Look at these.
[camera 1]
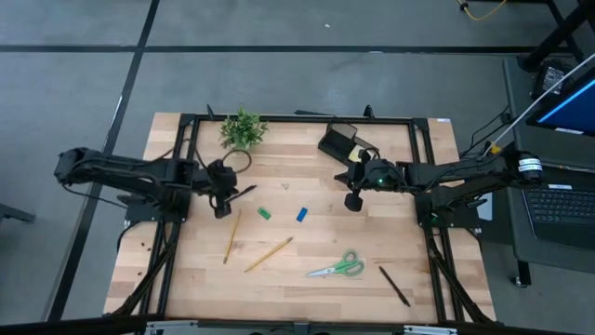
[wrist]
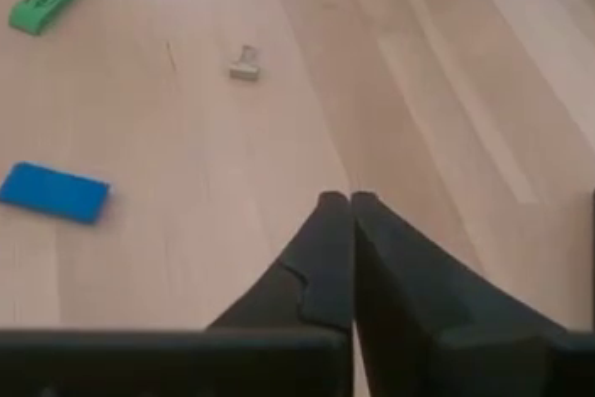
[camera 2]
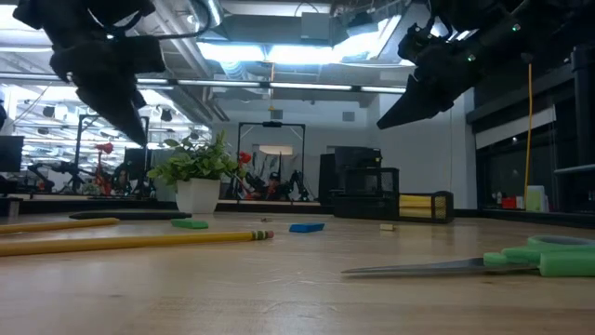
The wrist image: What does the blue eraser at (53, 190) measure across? 0.021 m.
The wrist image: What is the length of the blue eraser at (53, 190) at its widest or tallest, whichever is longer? 0.050 m.
